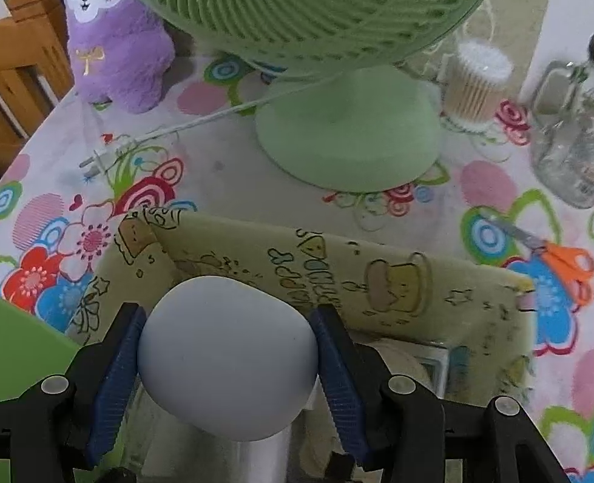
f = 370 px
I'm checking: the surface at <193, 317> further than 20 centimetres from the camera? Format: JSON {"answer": false}
